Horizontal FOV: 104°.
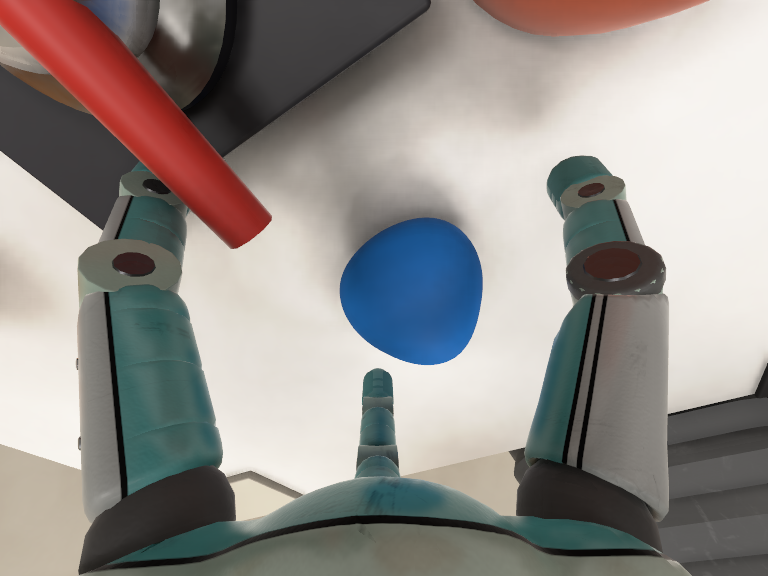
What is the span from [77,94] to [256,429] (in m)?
0.310

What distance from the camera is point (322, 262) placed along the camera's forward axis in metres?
0.179

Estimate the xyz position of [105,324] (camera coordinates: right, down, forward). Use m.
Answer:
(-0.051, 0.007, 0.054)

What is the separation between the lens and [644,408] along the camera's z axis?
0.159 feet

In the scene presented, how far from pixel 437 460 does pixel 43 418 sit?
404 mm

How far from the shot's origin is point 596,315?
6.0 centimetres

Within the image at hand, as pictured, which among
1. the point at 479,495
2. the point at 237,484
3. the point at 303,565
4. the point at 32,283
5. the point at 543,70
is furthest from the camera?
the point at 479,495

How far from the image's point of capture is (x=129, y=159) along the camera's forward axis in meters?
0.108

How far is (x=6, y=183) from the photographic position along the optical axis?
146mm

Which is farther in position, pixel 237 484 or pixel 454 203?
pixel 237 484

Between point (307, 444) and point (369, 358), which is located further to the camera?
point (307, 444)

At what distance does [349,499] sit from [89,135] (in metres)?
0.143

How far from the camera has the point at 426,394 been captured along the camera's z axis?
0.270 metres

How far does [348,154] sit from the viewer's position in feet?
0.463

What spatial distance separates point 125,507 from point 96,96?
0.258ft

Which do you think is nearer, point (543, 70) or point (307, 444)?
point (543, 70)

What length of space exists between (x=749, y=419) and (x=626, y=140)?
13.85 inches

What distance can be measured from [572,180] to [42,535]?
1.611 meters

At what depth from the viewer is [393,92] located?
126 millimetres

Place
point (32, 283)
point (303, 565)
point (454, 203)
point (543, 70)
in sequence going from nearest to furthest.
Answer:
point (303, 565)
point (543, 70)
point (454, 203)
point (32, 283)

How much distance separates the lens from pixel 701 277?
0.192 meters

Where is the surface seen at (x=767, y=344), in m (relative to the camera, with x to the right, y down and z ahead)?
(0.304, 0.045, 0.236)

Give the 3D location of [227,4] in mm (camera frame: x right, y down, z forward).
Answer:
(-41, -74, 78)
